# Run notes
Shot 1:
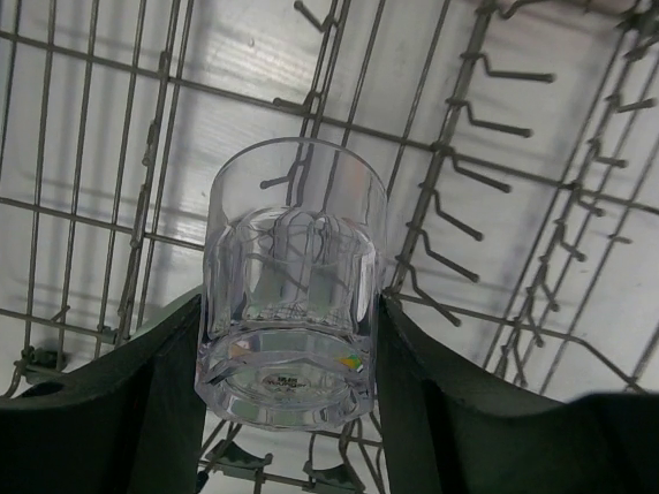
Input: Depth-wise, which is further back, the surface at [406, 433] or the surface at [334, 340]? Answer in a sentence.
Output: Of the surface at [406, 433] and the surface at [334, 340], the one farther from the camera is the surface at [334, 340].
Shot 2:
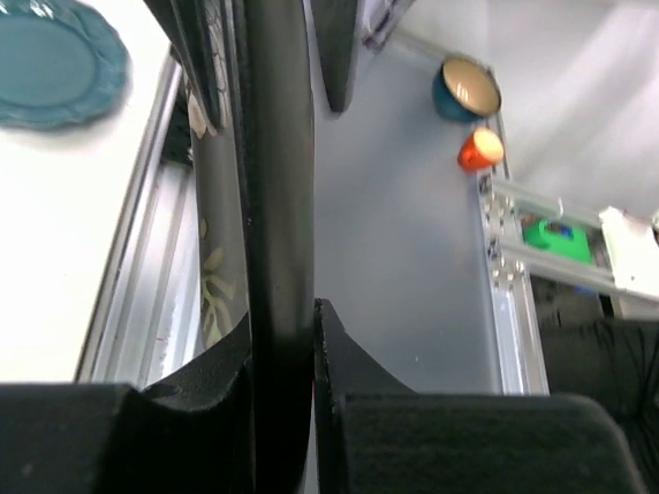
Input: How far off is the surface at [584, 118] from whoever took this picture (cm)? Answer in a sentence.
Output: The surface at [584, 118] has a depth from the camera of 107.8 cm.
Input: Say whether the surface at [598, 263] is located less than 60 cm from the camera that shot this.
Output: No
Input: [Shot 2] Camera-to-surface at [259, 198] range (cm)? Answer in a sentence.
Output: The camera sees the surface at [259, 198] at a depth of 8.3 cm.
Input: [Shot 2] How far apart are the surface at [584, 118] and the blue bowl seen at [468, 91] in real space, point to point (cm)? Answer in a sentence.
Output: The segment joining the surface at [584, 118] and the blue bowl seen at [468, 91] has a length of 50.6 cm.
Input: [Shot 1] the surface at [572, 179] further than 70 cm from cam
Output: No
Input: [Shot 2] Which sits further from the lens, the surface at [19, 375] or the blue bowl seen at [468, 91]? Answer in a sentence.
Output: Looking at the blue bowl seen at [468, 91] and the surface at [19, 375], the one further back is the blue bowl seen at [468, 91].
